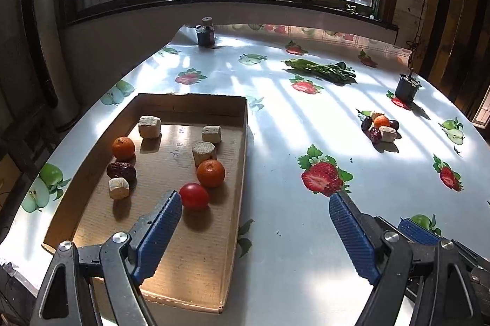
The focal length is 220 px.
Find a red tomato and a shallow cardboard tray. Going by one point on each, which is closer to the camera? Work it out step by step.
Red tomato: pixel (195, 198), depth: about 21.0 cm
Shallow cardboard tray: pixel (193, 274), depth: about 16.7 cm
Depths: 16.7 < 21.0
Closer: shallow cardboard tray
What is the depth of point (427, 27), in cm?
104.9
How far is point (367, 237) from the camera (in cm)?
7.3
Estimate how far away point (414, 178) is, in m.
0.274
